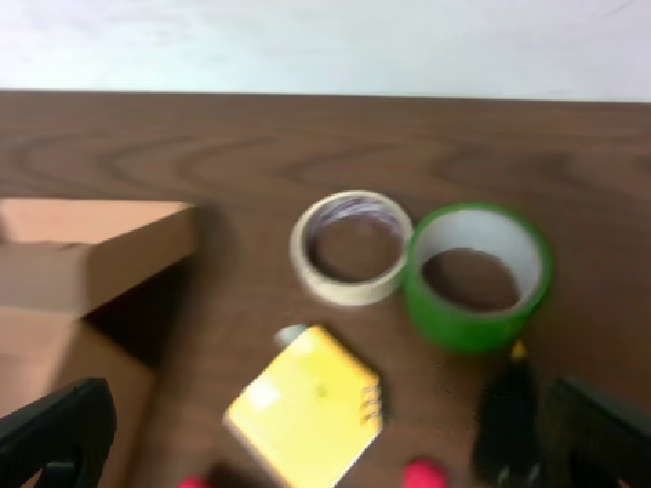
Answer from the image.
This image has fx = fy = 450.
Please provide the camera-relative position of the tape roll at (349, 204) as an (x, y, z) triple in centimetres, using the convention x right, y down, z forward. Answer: (2.2, -3.4, 36.5)
